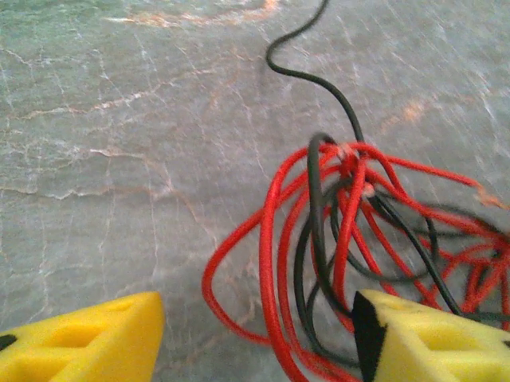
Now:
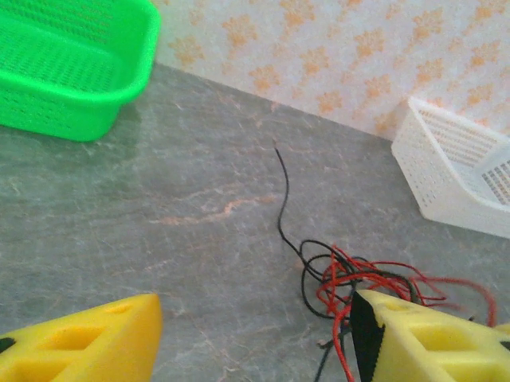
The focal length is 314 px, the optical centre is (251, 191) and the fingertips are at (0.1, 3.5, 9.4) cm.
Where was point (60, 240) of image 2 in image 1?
out of view
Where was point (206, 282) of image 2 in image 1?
[222, 137]
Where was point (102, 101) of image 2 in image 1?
out of view
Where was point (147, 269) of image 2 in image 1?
[99, 108]
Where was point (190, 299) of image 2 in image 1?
[187, 168]
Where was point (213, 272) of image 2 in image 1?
[236, 118]
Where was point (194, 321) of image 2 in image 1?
[191, 210]
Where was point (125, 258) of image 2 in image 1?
[55, 86]
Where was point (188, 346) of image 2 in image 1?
[177, 257]
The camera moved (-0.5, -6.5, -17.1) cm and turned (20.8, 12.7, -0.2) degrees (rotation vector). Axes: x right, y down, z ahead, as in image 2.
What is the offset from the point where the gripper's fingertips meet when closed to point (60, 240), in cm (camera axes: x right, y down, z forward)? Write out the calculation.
Match in image 1: out of view, so can't triangulate
Depth by eye ≈ 29.3 cm
Right of the camera ≈ -18.0 cm
Down from the camera ≈ 4.6 cm
Offset = (right, down, depth) - fingertips = (-18.0, 4.6, 29.3) - (0.1, 3.5, 9.4) = (-18.1, 1.1, 19.9) cm
Between the fingers? no
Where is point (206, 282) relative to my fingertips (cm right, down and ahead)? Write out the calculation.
Match in image 1: (222, 137)
Lens distortion: small
Corrected for the turn = (222, 137) rotated by (-20.8, -12.7, 0.2) degrees = (148, 253)
Shift in x = 148 - 206 = -58 px
Pixels from centre = 148 - 251 = -103 px
Depth = (focal length · move right - pixels from centre · move ahead) / shift = (314 · (-0.5) - (-103) · (-17.1)) / (-58) = (-157 - 1761.3) / (-58) = -1918.3 / (-58) = 33.1 cm
Right of the camera = (x - centre x) · depth / focal length = (206 - 251) · 33.1 / 314 = -4.7 cm
Down from the camera = (y - centre y) · depth / focal length = (282 - 191) · 33.1 / 314 = 9.6 cm
Offset = (right, down, depth) - fingertips = (-4.7, 9.6, 33.1) - (0.1, 3.5, 9.4) = (-4.8, 6.1, 23.7) cm
Between the fingers? no
